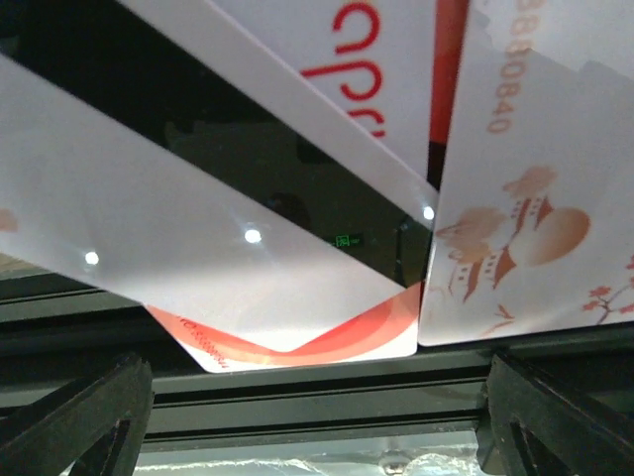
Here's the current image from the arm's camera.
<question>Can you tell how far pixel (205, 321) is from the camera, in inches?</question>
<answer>3.1 inches</answer>
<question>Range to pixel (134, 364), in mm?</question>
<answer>87 millimeters</answer>
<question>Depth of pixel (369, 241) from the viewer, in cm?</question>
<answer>6.2 centimeters</answer>
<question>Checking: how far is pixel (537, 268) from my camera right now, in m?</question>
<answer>0.067 meters</answer>
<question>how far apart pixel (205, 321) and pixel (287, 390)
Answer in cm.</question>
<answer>4.6 centimeters</answer>
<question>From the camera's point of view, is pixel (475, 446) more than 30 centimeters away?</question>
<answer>no</answer>
